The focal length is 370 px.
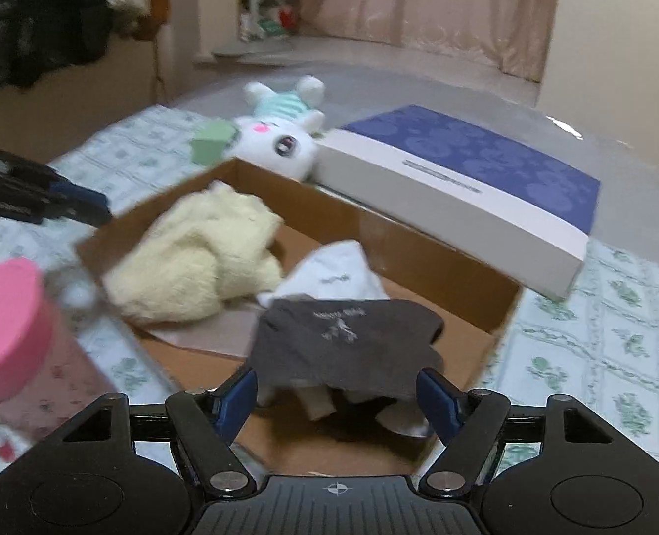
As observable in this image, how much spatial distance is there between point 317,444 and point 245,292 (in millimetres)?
137

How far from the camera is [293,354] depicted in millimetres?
223

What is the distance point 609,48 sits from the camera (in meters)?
0.691

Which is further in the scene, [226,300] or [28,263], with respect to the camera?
[226,300]

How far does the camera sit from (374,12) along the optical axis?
1.660 metres

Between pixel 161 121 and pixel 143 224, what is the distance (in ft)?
1.462

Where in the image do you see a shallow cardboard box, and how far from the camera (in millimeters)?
[436, 261], 298 millimeters

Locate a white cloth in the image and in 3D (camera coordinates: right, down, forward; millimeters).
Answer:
(337, 273), at (7, 5, 309)

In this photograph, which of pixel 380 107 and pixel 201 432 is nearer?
pixel 201 432

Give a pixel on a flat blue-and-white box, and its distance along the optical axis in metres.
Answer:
(466, 191), 0.368 metres

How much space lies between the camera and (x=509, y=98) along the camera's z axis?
103.7 cm

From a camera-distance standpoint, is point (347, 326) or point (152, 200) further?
point (152, 200)

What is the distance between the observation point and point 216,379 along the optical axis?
10.26 inches

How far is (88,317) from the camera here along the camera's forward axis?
0.995ft

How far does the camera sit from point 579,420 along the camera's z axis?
6.9 cm

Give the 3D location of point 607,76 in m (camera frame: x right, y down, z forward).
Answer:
(0.807, -0.577, 0.742)

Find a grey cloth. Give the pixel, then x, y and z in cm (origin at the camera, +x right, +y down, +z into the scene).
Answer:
[342,345], at (0.8, 4.8, 22.7)

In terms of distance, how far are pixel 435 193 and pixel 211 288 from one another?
242 mm

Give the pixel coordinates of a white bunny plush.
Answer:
(283,137)

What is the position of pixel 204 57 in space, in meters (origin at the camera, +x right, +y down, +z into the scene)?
(-0.589, -0.995, 1.470)

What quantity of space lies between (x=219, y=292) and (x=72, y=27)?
1018 millimetres

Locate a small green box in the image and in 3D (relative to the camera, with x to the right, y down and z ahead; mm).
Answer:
(211, 147), at (-177, -181, 515)

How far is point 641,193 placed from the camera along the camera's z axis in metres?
0.553
